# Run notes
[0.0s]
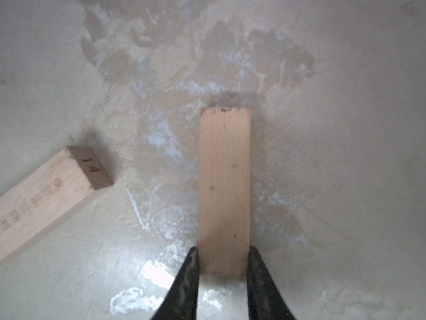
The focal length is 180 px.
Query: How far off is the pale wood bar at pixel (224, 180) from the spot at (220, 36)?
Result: The real-world distance between the spot at (220, 36) and the pale wood bar at pixel (224, 180) is approximately 7 cm.
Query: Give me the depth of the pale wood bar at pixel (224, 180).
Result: The camera's distance to the pale wood bar at pixel (224, 180) comes out to 8 cm.
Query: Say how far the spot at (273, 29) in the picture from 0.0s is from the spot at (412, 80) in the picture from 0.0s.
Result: The estimated distance from the spot at (412, 80) in the picture from 0.0s to the spot at (273, 29) in the picture from 0.0s is 8 cm.
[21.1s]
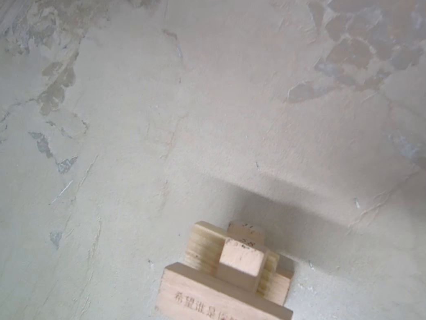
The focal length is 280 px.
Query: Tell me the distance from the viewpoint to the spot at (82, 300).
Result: In camera coordinates, the spot at (82, 300) has a depth of 28 cm.
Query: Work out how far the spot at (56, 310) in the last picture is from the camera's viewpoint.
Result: From the look of it, the spot at (56, 310) in the last picture is 30 cm from the camera.
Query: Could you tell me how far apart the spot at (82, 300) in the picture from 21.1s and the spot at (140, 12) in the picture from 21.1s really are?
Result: In the real scene, the spot at (82, 300) in the picture from 21.1s and the spot at (140, 12) in the picture from 21.1s are separated by 26 cm, point to point.
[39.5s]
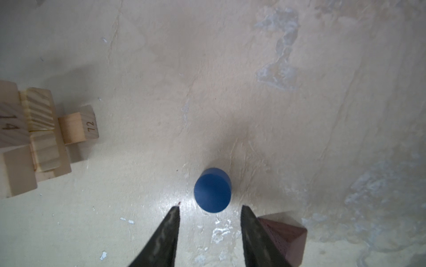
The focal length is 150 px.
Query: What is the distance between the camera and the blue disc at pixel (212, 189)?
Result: Measured from the camera, the blue disc at pixel (212, 189) is 12 cm away.
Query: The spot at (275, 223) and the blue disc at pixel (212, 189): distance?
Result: The spot at (275, 223) and the blue disc at pixel (212, 189) sit about 6 cm from each other.
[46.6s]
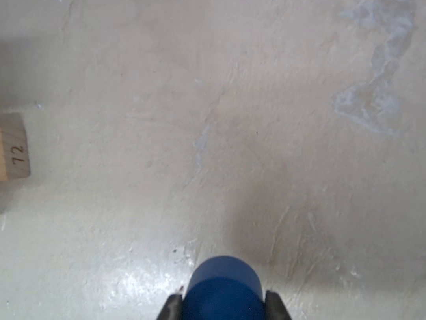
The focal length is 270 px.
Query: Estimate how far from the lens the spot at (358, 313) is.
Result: The range from the camera to the spot at (358, 313) is 13 cm.
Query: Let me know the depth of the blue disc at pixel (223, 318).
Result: From where the picture was taken, the blue disc at pixel (223, 318) is about 9 cm away.
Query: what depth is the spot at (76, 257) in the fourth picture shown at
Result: The camera's distance to the spot at (76, 257) in the fourth picture shown comes out to 15 cm.
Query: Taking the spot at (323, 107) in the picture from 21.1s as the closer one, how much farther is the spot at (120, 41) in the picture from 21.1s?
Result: The difference in camera distance, the spot at (120, 41) in the picture from 21.1s minus the spot at (323, 107) in the picture from 21.1s, is 9 cm.
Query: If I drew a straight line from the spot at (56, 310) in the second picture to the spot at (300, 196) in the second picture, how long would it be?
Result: Taking depth into account, the spot at (56, 310) in the second picture and the spot at (300, 196) in the second picture are 27 cm apart.
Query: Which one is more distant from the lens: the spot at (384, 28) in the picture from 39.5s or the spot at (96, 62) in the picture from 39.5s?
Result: Of the two, the spot at (384, 28) in the picture from 39.5s and the spot at (96, 62) in the picture from 39.5s, the farther is the spot at (96, 62) in the picture from 39.5s.
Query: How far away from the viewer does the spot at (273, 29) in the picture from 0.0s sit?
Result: The spot at (273, 29) in the picture from 0.0s appears at a camera distance of 9 cm.
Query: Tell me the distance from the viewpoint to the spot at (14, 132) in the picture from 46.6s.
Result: From the lens, the spot at (14, 132) in the picture from 46.6s is about 14 cm away.
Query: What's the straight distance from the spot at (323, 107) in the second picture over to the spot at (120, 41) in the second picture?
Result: Measured point to point, the spot at (323, 107) in the second picture and the spot at (120, 41) in the second picture are 20 cm apart.
